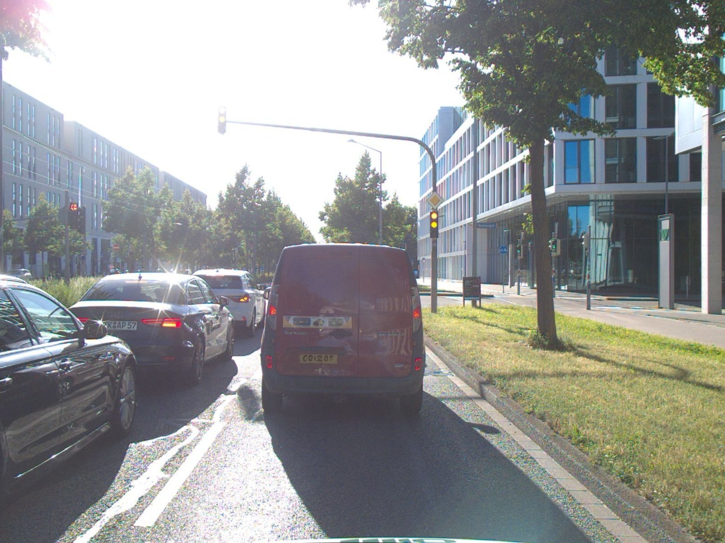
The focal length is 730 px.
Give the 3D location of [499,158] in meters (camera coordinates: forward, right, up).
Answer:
(68.01, 12.74, 10.08)

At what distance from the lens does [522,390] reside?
8.60 meters

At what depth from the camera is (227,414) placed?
7.78 m

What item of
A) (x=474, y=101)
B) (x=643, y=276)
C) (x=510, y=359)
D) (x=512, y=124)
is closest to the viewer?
(x=510, y=359)

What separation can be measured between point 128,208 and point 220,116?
48.1 meters

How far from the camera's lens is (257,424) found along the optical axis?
735cm

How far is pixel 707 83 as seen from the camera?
1227 centimetres

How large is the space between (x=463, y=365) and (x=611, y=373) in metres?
2.20

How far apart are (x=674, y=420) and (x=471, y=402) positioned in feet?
8.20

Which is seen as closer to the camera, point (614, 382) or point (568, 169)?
point (614, 382)

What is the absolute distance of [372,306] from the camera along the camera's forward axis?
749 centimetres

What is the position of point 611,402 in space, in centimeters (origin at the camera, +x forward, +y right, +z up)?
(799, 271, -135)

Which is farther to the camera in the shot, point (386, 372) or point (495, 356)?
point (495, 356)

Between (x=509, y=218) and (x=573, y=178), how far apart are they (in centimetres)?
2365

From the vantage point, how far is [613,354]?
1252 centimetres

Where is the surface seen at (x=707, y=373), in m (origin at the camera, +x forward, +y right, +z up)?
(10.39, 4.88, -1.38)

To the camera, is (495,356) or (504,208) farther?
(504,208)

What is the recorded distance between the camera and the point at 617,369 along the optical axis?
10655 millimetres

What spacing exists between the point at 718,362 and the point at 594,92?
16.6ft

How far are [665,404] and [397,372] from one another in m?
3.01

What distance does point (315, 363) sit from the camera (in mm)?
7411

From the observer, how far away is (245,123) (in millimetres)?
23342

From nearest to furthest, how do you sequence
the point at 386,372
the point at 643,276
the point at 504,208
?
1. the point at 386,372
2. the point at 643,276
3. the point at 504,208
